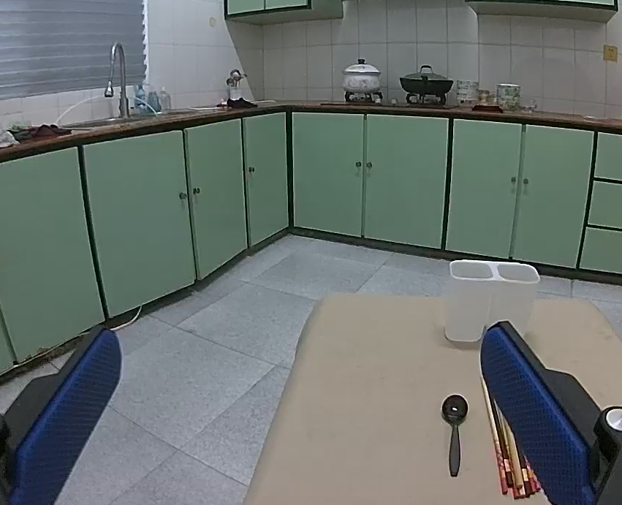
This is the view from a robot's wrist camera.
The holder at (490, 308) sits 0.70 m from the camera.
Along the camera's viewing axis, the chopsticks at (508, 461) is 0.47 m out.
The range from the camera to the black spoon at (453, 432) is 0.53 m.
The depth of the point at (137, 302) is 1.76 m.
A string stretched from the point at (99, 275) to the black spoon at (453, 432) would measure 1.45 m.
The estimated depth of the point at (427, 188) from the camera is 2.26 m.
